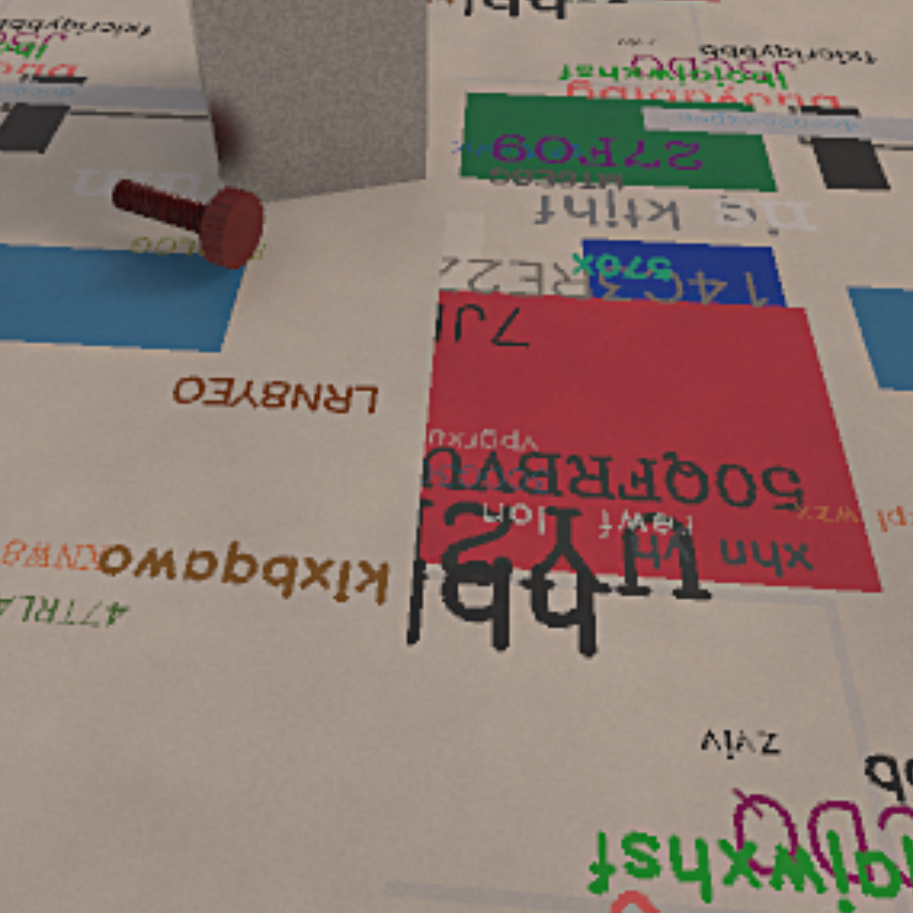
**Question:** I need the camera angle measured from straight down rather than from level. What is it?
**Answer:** about 39 degrees

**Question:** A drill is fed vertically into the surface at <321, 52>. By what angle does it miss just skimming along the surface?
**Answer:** about 0 degrees

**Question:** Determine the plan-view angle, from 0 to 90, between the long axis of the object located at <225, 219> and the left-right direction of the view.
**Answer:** about 24 degrees

